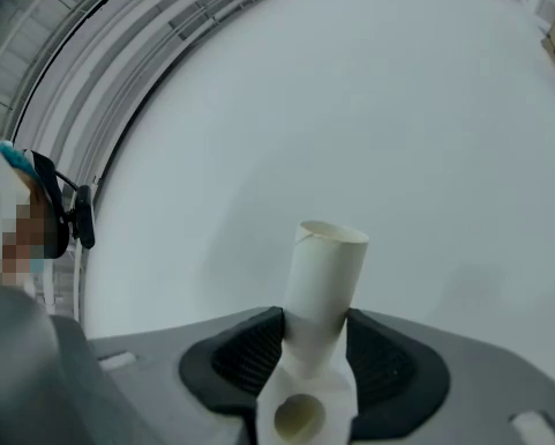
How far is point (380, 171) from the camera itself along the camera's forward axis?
0.224 m

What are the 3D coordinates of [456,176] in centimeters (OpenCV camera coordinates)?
(25.4, -7.0, 16.6)

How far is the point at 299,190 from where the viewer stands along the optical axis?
0.282 m

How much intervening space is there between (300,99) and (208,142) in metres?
0.238

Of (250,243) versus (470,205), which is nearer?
(470,205)

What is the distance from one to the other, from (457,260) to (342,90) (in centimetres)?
35.0

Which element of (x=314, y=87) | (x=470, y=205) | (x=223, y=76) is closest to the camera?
(x=470, y=205)

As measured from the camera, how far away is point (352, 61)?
0.901 ft

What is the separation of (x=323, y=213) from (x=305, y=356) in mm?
197

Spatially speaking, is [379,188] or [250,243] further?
[250,243]

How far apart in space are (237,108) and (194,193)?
0.225 metres

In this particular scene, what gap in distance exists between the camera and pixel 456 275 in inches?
5.83

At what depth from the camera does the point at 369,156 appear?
0.769ft

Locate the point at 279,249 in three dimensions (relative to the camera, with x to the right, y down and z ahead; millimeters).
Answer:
(3, 43, 281)

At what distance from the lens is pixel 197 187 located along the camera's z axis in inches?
15.39

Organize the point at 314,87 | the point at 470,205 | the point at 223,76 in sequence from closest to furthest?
the point at 470,205 → the point at 314,87 → the point at 223,76

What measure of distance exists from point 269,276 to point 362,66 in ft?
1.486

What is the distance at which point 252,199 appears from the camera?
1.059 feet

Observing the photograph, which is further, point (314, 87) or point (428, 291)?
point (314, 87)

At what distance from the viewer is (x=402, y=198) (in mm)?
204

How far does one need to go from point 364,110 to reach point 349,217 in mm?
195

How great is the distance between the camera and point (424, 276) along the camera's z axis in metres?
0.171

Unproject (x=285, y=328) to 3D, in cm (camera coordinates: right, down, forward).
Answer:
(0.3, 6.6, 10.0)
